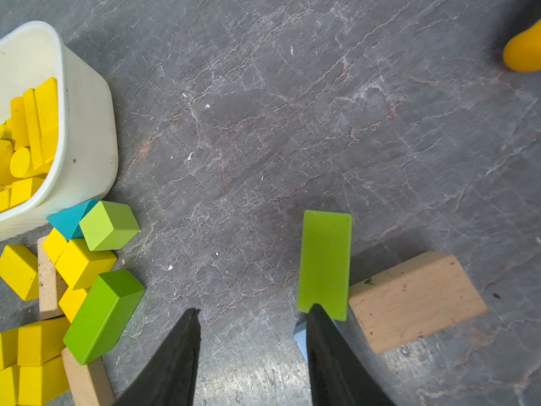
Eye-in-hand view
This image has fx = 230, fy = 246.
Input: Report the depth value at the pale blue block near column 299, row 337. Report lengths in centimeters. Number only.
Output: 15.5
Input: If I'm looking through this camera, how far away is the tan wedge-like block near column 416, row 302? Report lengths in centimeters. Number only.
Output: 13.2
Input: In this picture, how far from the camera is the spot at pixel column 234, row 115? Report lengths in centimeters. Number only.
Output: 20.1
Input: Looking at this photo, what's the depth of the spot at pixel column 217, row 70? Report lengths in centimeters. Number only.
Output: 21.0
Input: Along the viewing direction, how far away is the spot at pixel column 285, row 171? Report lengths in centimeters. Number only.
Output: 18.6
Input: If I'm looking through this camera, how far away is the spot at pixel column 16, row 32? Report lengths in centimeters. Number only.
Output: 18.9
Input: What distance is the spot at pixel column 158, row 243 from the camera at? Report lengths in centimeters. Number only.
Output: 20.2
